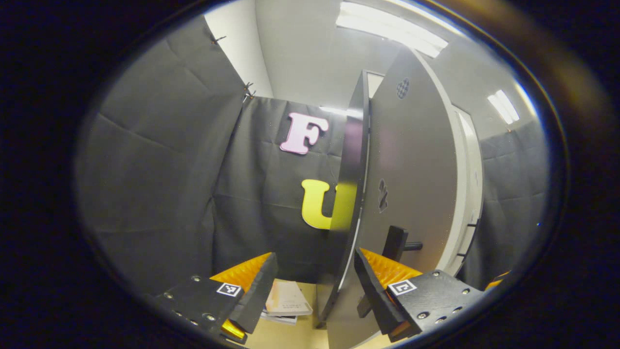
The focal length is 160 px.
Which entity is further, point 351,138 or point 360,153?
point 351,138

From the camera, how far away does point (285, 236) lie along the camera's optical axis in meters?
0.888

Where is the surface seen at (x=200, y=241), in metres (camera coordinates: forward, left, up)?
(0.632, 0.617, -0.422)

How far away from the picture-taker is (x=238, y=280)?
75mm

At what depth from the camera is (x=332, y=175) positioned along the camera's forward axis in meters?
1.049

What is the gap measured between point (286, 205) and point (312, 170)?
1.040ft

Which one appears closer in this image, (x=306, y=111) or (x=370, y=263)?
(x=370, y=263)

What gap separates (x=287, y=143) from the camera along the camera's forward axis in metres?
1.066

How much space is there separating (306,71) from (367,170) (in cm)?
252.4

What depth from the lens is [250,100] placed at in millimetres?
1113

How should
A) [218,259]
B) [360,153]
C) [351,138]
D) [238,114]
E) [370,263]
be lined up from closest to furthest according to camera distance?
[370,263] < [360,153] < [351,138] < [218,259] < [238,114]

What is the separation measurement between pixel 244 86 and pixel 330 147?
0.954 metres

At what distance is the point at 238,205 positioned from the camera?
0.860 metres

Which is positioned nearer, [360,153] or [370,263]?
[370,263]

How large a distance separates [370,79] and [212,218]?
112.3 centimetres

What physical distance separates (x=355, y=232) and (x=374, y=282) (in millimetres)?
305

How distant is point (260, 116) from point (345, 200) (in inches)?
39.02

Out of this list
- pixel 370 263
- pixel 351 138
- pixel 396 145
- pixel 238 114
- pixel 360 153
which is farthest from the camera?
pixel 238 114

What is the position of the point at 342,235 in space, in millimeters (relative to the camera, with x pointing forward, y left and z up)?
(412, -95, -202)

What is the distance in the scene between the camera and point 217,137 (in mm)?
843

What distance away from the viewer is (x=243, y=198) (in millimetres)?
883

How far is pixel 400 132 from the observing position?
0.243m

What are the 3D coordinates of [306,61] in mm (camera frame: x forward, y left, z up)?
(1781, 62, 1983)
